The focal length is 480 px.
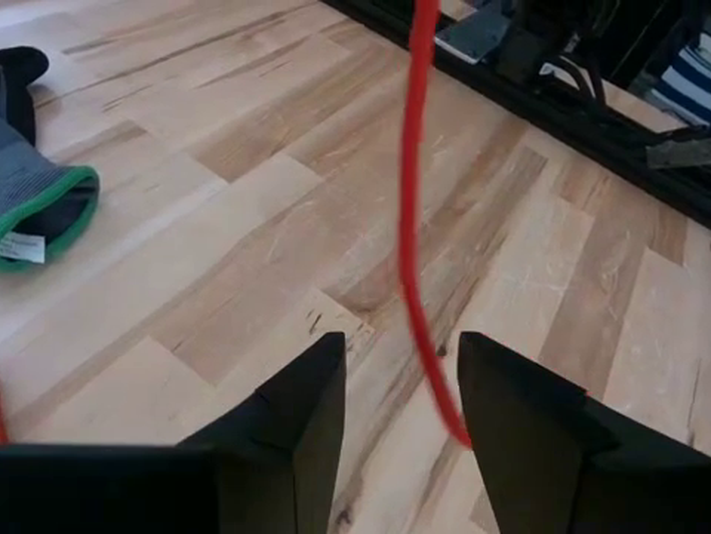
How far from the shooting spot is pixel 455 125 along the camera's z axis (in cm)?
42.5

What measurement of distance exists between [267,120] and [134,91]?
9.6cm

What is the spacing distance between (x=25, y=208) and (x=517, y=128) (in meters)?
0.395

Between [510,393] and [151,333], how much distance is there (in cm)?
20.3

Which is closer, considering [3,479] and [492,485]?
[3,479]

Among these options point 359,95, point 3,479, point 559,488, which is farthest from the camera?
point 359,95

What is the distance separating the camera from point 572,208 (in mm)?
394

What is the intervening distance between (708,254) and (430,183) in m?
0.251

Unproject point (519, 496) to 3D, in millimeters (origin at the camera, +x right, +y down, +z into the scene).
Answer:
(25, 35, 74)

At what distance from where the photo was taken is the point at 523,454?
0.071 meters

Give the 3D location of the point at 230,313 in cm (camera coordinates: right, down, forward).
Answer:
(-6.6, 2.5, 25.2)

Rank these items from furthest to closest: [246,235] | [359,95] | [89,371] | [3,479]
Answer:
[359,95]
[246,235]
[89,371]
[3,479]

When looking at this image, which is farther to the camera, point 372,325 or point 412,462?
point 372,325

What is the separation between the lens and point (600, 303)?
1.097 ft

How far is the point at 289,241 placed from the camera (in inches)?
11.55

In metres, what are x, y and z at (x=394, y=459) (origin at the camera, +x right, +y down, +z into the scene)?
(0.019, 0.092, 0.228)

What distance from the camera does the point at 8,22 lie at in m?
0.349

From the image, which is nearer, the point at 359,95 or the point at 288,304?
the point at 288,304

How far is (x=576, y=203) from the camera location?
0.400m

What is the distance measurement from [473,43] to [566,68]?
0.307 feet

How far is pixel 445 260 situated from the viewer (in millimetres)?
319

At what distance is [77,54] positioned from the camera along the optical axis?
0.348 m

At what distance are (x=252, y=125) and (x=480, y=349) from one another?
0.304m
